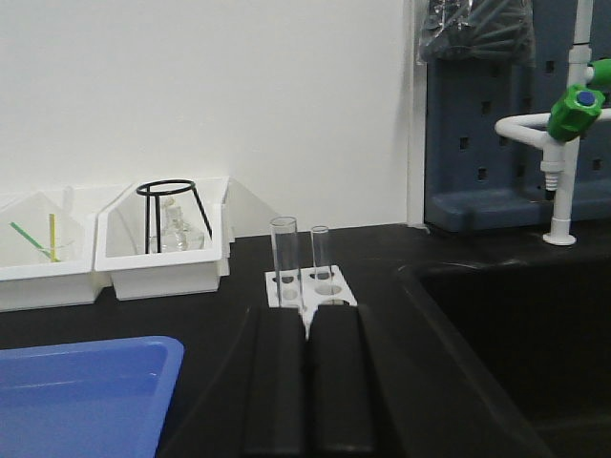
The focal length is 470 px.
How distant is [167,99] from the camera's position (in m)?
0.763

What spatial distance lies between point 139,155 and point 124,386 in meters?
0.440

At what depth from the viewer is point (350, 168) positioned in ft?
2.710

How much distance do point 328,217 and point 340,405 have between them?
0.770 meters

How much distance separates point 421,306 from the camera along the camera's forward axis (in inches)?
22.15

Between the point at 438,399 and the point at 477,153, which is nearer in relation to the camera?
the point at 438,399

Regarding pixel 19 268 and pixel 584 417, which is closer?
pixel 19 268

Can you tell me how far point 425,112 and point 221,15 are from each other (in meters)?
0.363

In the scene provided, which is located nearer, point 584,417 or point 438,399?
point 438,399

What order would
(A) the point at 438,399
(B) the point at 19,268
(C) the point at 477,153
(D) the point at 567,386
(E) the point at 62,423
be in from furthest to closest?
(C) the point at 477,153 → (D) the point at 567,386 → (B) the point at 19,268 → (E) the point at 62,423 → (A) the point at 438,399

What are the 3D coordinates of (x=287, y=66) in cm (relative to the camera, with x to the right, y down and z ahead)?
(-2.6, -24.2, 76.7)

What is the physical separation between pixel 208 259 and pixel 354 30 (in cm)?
44.0

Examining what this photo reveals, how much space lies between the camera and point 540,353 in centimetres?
69.3

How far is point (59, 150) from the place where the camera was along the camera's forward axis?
769 millimetres

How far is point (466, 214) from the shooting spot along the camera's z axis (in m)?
0.744

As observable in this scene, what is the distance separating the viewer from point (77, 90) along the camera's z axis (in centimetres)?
74.5

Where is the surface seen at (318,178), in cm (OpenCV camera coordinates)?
(2.5, -6.4, 82.6)

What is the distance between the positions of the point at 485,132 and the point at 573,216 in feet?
0.638

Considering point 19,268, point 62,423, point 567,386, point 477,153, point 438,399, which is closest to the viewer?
point 438,399

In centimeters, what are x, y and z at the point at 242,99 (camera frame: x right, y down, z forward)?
(-10.1, -19.0, 77.4)

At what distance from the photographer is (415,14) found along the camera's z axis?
0.756 meters

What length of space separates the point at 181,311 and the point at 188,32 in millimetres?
432

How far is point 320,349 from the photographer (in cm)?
9.5
